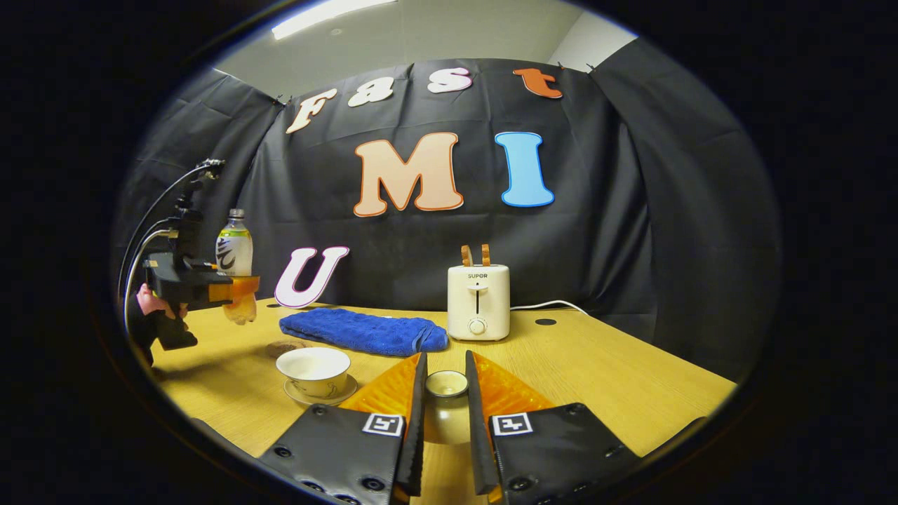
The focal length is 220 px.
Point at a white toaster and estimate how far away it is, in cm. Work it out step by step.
Location: (478, 295)
Endpoints: (447, 302), (509, 302)
Size in the image = 509 - 447 = 62 px
True size ≈ 12.5 cm
Depth = focal length · true size / size in the image = 220 · 12.5 / 62 = 44.4 cm
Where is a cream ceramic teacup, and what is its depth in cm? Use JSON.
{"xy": [313, 367], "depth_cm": 20.9}
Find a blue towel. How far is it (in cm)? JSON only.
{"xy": [344, 328], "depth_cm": 41.6}
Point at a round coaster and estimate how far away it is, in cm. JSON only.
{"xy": [295, 393], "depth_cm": 16.7}
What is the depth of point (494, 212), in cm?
67.3
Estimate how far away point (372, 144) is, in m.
0.710
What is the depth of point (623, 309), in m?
0.564
